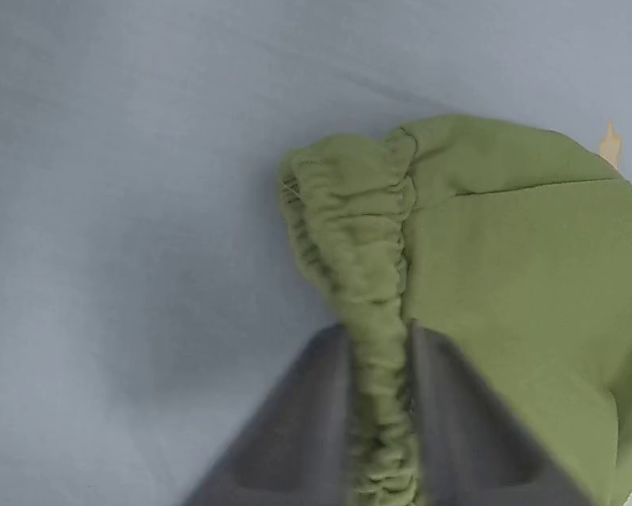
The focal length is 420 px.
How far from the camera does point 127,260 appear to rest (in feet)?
0.306

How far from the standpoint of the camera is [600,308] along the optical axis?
156 mm

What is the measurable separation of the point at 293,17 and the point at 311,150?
0.113 ft

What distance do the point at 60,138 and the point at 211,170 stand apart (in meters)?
0.034

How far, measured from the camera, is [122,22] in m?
0.076

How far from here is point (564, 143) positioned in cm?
13.7

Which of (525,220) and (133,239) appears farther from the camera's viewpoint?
(525,220)

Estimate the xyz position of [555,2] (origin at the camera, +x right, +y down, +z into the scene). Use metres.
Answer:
(0.107, -0.107, 0.143)

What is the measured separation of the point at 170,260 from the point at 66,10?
58mm

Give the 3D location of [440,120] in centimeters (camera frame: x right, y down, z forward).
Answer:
(3.7, -3.8, 11.5)

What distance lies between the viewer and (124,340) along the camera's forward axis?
0.323 ft

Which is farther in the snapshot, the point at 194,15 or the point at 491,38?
the point at 491,38

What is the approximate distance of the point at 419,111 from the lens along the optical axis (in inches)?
4.72

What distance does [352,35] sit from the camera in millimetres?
102

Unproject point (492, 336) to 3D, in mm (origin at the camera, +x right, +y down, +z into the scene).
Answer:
(57, 30, 135)

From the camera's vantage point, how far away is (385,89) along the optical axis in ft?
0.369

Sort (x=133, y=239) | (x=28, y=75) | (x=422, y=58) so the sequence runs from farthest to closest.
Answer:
(x=422, y=58)
(x=133, y=239)
(x=28, y=75)

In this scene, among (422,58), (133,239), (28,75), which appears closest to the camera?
(28,75)

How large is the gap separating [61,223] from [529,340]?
14.8 cm

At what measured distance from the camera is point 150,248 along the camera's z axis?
0.312ft

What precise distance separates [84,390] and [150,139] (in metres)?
0.061

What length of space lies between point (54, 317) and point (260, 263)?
0.050 m
